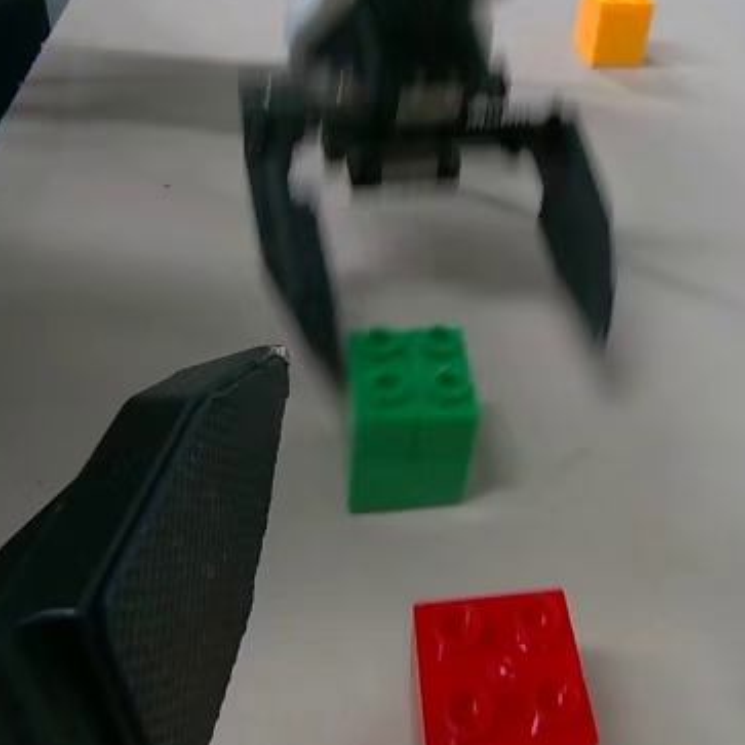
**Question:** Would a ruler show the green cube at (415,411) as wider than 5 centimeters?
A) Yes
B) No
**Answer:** B)

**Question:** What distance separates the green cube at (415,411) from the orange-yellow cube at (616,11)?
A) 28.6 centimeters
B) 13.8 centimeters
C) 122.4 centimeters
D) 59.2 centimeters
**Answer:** A)

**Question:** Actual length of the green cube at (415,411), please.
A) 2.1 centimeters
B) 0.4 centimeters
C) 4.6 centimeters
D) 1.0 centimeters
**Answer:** C)

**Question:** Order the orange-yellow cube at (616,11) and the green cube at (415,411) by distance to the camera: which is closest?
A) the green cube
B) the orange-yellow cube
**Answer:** A)

